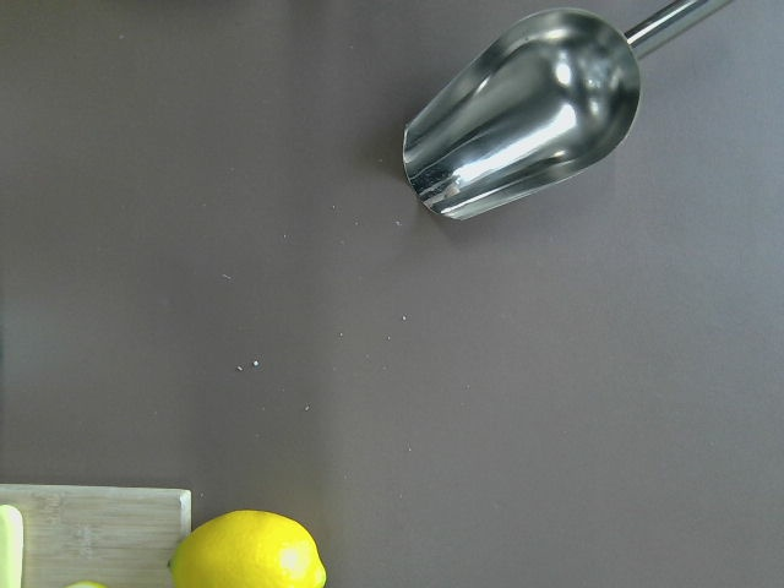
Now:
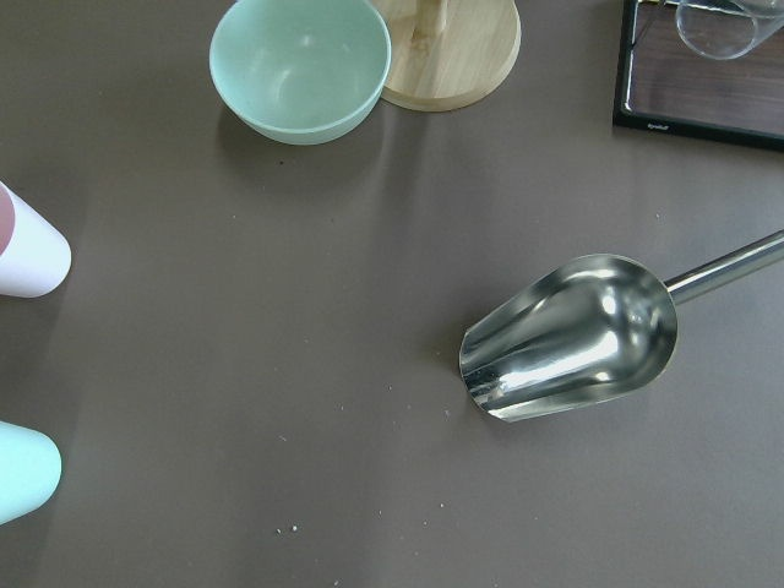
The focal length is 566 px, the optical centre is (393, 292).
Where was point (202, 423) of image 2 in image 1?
[137, 273]
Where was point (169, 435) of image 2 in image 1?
[104, 290]
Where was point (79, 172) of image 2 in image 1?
out of view
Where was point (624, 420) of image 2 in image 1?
[588, 203]
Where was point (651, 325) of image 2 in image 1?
[611, 88]
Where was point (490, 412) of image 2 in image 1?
[442, 213]
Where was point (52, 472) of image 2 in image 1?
out of view
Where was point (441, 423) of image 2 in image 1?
[393, 235]
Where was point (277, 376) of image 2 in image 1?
[207, 211]
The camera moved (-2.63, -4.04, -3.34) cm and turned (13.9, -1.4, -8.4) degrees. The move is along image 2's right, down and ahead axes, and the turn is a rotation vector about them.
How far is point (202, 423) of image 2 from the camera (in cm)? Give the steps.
In image 1: (137, 273)
Lens distortion: small
Corrected for the turn = (137, 273) rotated by (-13.9, 1.4, 8.4) degrees = (146, 374)
Parallax in x = 146 − 202 = -56 px
Pixels from centre = 146 − 393 = -247 px
Depth = (focal length × move right − pixels from centre × move ahead) ÷ parallax = (566 × (-2.63) − (-247) × (-3.34)) ÷ (-56) = (-1488.58 − 824.98) ÷ (-56) = -2313.56 ÷ (-56) = 41.3 cm
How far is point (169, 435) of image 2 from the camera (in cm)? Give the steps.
In image 1: (104, 290)
Lens distortion: small
Corrected for the turn = (104, 290) rotated by (-13.9, 1.4, 8.4) degrees = (109, 386)
Parallax in x = 109 − 169 = -60 px
Pixels from centre = 109 − 393 = -284 px
Depth = (focal length × move right − pixels from centre × move ahead) ÷ parallax = (566 × (-2.63) − (-284) × (-3.34)) ÷ (-60) = (-1488.58 − 948.56) ÷ (-60) = -2437.14 ÷ (-60) = 40.6 cm
